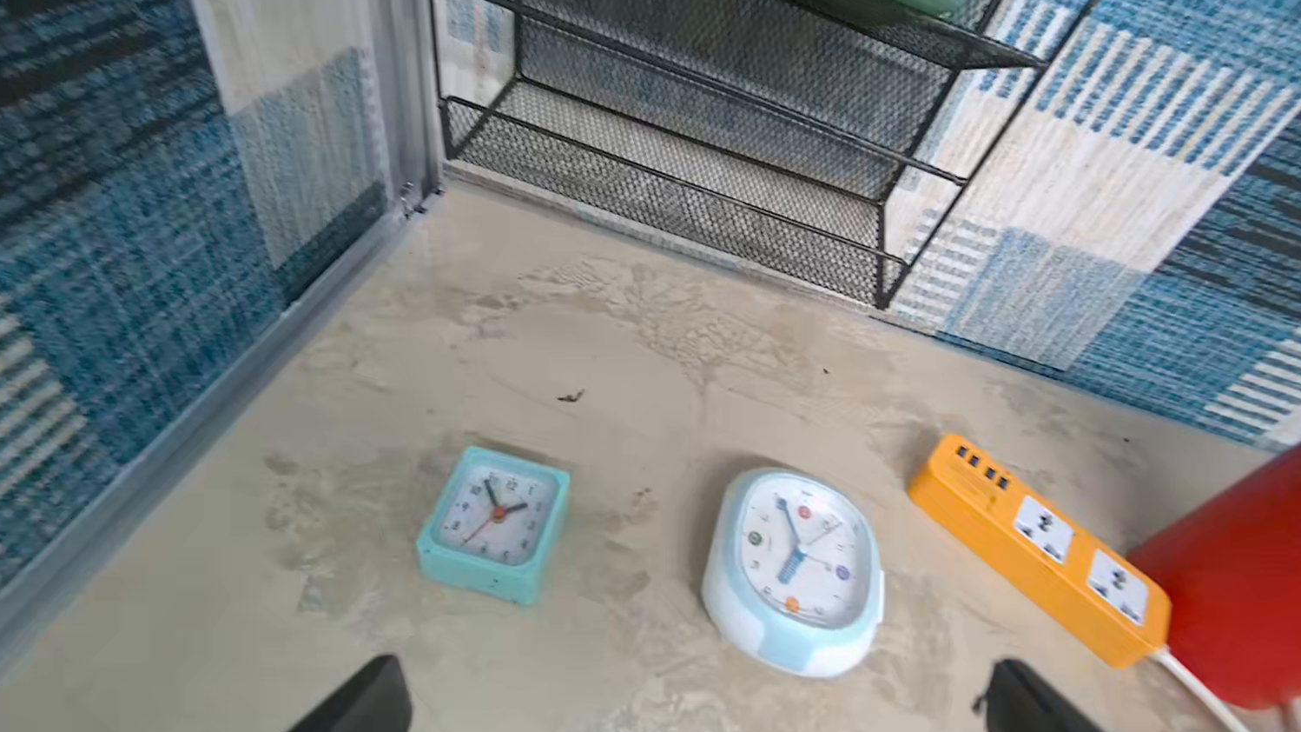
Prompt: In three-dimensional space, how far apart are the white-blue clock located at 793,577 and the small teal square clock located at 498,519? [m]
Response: Somewhere around 0.153 m.

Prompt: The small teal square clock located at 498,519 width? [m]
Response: About 0.060 m.

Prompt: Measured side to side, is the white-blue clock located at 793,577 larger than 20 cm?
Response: No

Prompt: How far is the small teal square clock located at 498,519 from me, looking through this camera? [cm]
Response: It's 29.0 cm away.

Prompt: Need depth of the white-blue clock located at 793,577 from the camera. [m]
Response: I'd say 0.306 m.

